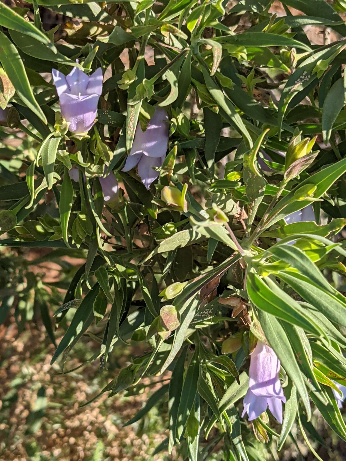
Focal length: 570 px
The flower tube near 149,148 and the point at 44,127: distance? approximately 3.8 centimeters
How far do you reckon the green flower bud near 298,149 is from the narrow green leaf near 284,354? approximately 6.5 centimeters
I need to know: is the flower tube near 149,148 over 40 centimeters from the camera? no
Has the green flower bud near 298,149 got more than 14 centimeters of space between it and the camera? yes
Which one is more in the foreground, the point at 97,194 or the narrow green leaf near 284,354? the narrow green leaf near 284,354
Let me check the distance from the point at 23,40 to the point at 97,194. approximately 6.0 centimeters
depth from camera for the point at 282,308 approximately 15.9 centimeters
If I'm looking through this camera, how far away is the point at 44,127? approximately 20.0 centimeters
